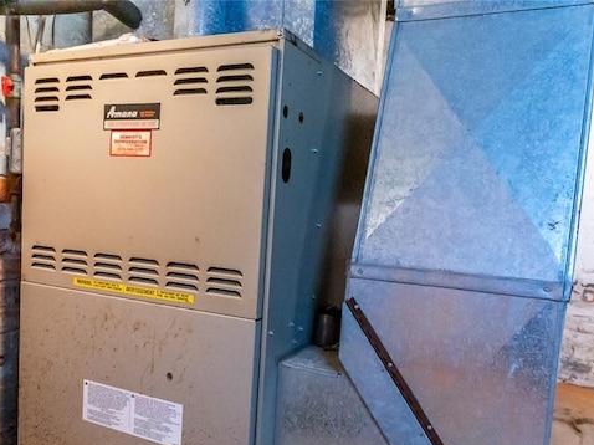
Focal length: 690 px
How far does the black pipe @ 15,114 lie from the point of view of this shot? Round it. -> 1.6 meters
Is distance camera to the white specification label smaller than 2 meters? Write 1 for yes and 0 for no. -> 1
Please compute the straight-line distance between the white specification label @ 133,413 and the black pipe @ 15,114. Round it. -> 0.8 meters
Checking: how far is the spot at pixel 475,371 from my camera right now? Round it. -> 1.1 meters
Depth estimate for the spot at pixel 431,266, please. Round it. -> 1.2 meters
